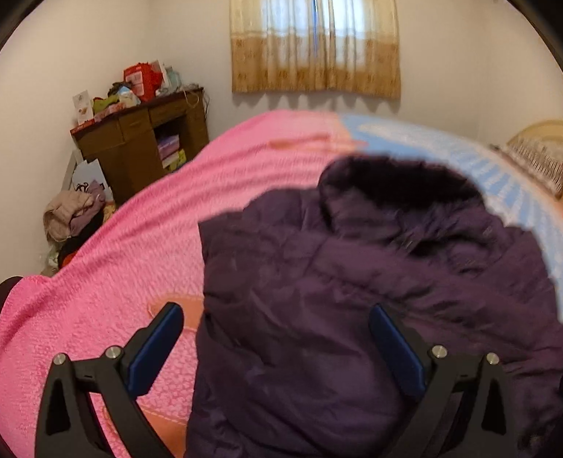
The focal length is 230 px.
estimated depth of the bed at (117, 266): 203 millimetres
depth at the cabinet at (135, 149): 1097 millimetres
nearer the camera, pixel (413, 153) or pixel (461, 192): Pixel (461, 192)
